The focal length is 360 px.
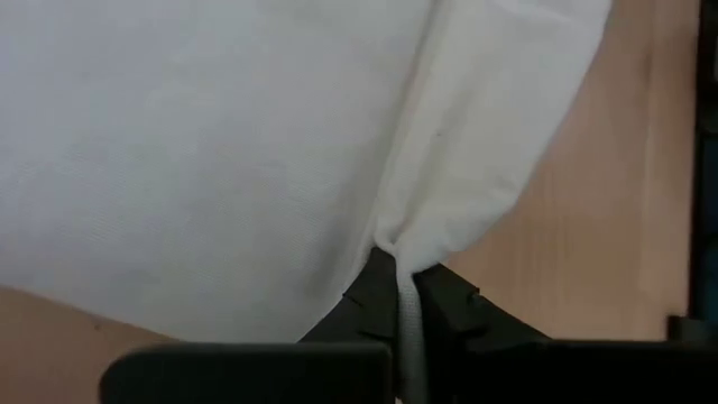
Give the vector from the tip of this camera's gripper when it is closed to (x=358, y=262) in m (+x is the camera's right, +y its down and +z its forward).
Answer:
(-0.011, -0.001, 0.006)

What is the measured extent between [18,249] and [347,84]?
0.096m

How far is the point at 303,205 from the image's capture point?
11.0 centimetres

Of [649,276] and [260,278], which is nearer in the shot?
[260,278]

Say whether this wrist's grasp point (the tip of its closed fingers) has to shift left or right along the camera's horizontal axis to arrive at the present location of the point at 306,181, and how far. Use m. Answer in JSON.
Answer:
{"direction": "left", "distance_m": 0.027}

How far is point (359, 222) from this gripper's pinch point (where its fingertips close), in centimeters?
2.0

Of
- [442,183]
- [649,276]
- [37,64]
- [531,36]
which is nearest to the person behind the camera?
[37,64]

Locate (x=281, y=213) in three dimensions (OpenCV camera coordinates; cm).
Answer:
(-2.4, 0.2, 10.7)

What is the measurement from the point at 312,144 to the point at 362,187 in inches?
0.85

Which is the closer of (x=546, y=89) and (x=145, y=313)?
(x=145, y=313)

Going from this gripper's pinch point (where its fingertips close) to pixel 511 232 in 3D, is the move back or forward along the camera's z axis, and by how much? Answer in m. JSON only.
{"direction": "forward", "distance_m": 0.034}

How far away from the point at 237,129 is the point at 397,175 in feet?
0.172

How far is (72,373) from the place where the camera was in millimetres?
82

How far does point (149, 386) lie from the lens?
36 mm

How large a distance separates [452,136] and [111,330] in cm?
11.7

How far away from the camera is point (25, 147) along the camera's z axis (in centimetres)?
8.1

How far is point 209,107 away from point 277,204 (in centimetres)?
3.3

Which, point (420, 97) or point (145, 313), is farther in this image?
point (420, 97)

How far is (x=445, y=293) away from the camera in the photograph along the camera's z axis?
0.073 meters

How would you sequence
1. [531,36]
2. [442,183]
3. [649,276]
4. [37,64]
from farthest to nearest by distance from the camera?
[649,276] → [531,36] → [442,183] → [37,64]

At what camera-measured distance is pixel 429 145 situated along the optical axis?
0.126m

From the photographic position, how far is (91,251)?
86 millimetres

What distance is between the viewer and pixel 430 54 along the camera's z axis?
0.444ft

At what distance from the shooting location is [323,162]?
0.113 meters

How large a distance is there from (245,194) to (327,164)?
0.087 feet

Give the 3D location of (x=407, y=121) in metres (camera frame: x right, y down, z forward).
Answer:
(0.016, -0.030, 0.129)

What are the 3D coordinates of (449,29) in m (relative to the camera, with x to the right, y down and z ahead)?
(0.033, -0.068, 0.139)
